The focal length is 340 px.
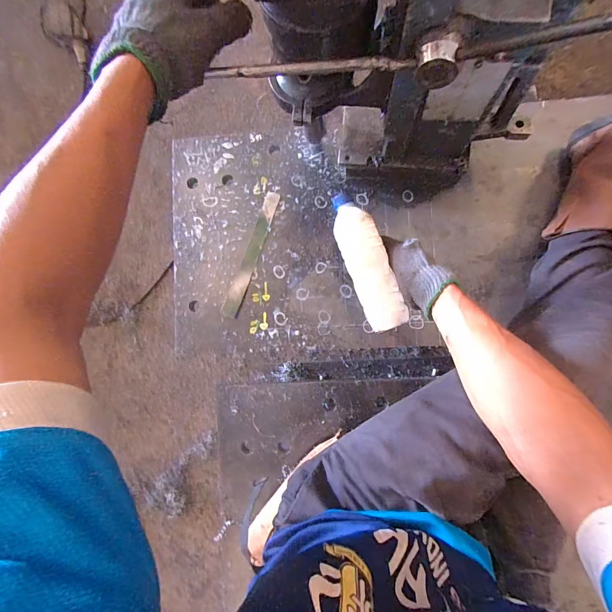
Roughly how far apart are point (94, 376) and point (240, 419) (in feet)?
3.580

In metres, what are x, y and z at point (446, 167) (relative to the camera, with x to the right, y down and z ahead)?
(0.261, -0.257, 0.631)

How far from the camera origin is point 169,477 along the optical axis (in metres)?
1.424

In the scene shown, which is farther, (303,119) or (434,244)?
(434,244)

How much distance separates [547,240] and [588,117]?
1.022ft

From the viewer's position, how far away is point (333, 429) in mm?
669

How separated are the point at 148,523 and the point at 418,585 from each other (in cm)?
148.5

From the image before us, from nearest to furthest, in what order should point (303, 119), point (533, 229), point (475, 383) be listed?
1. point (475, 383)
2. point (303, 119)
3. point (533, 229)

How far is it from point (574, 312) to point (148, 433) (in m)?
1.580

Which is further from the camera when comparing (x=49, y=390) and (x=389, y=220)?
(x=389, y=220)

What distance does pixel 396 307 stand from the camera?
1.662ft

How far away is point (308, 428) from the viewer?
0.672m

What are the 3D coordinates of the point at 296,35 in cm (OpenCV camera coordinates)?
(-1.1, -29.9, 37.8)

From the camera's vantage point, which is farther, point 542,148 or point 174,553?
point 174,553

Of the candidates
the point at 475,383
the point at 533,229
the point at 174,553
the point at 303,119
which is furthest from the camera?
the point at 174,553

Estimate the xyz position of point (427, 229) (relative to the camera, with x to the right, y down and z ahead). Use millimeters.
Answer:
(249, -156, 698)

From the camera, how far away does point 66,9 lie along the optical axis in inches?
64.65

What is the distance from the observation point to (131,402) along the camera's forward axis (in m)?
1.519

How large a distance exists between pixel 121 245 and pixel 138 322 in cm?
37.1

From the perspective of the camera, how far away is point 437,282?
1.457 feet

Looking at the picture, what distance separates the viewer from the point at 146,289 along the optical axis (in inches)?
61.74

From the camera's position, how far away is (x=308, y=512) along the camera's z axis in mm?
379

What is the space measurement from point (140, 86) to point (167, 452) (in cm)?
149.6
